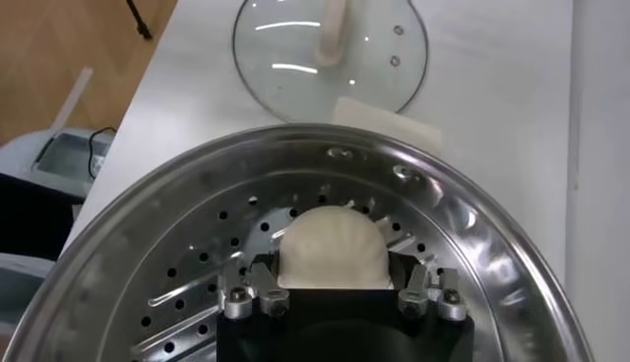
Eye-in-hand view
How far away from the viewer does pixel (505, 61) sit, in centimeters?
It's roughly 47.7 cm from the lens.
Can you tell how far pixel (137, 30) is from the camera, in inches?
Approximately 52.8 in.
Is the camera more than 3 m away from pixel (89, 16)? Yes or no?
no
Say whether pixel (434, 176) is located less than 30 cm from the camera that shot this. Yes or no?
yes
